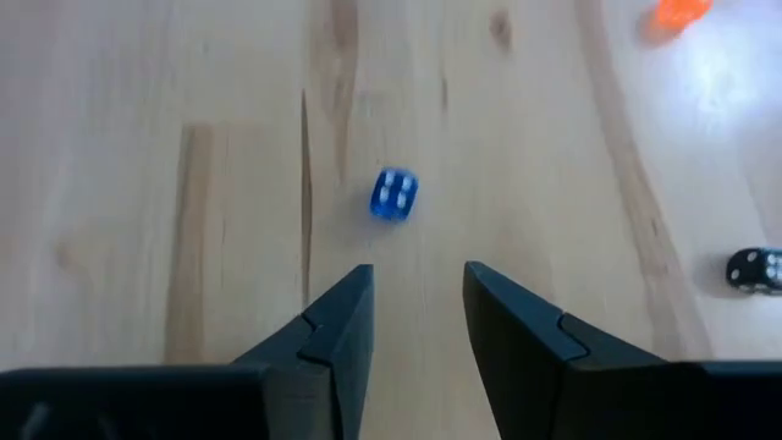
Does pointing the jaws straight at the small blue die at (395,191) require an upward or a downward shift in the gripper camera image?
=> up
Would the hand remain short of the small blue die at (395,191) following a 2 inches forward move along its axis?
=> no
